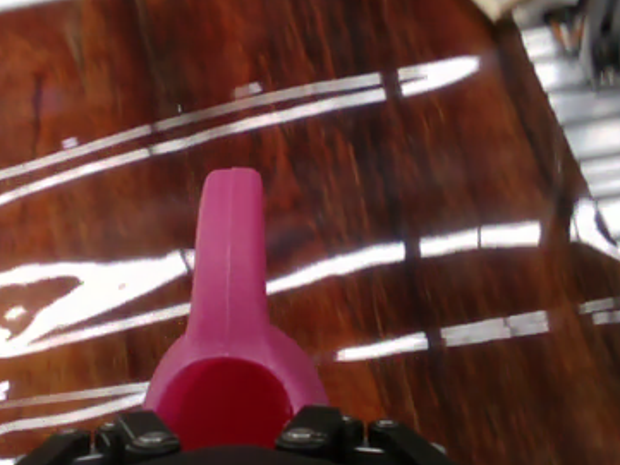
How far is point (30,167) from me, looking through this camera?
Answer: About 741mm from the camera.
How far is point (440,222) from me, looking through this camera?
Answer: About 646mm from the camera.
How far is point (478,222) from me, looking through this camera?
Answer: About 641mm from the camera.
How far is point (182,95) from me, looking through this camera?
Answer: About 766mm from the camera.
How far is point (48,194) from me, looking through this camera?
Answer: About 719mm from the camera.
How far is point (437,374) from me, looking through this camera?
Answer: About 577mm from the camera.
